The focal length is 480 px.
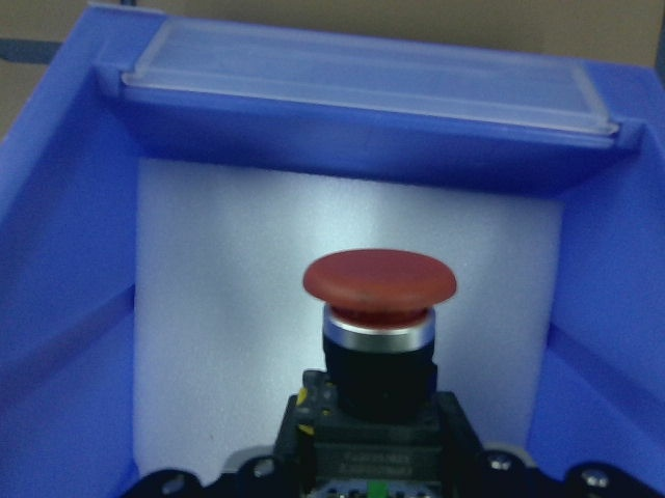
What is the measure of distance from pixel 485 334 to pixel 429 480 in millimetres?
110

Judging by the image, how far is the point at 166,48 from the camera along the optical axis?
0.511 feet

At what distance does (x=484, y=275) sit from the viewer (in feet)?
0.661

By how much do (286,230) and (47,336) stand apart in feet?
0.303

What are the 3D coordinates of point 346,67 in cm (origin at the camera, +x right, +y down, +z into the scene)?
(0.4, -6.0, 16.0)

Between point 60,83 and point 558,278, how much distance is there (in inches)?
7.56

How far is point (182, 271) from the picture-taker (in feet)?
0.653

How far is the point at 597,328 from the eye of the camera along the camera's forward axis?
6.76 inches

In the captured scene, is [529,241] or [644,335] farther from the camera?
[529,241]

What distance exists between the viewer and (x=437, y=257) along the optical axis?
7.88 inches

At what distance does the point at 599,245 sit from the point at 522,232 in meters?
0.031

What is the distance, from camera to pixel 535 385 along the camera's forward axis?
21.0 centimetres

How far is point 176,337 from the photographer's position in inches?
8.04

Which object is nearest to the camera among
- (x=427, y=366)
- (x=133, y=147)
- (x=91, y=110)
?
(x=427, y=366)

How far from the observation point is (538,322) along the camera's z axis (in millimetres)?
205

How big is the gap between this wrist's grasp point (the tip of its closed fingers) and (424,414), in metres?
0.039

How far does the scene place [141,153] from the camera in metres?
0.187

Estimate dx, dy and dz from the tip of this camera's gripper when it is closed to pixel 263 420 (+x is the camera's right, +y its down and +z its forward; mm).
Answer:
(-43, 18, 52)

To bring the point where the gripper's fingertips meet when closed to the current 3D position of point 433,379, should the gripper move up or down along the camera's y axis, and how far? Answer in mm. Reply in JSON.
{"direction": "up", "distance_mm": 22}

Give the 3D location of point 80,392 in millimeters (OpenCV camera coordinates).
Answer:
(-85, 48, 161)

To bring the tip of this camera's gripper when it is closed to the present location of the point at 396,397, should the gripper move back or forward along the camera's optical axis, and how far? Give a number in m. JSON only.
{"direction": "back", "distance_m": 0.038}

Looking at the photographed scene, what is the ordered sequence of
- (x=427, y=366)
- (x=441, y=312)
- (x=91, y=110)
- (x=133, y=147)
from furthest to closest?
(x=441, y=312), (x=133, y=147), (x=91, y=110), (x=427, y=366)

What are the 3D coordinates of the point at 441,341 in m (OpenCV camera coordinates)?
(0.045, 0.040, 0.207)

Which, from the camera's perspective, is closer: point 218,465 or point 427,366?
point 427,366

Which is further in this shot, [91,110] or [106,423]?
[106,423]

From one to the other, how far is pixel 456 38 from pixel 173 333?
177 millimetres

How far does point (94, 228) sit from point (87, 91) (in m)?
0.043
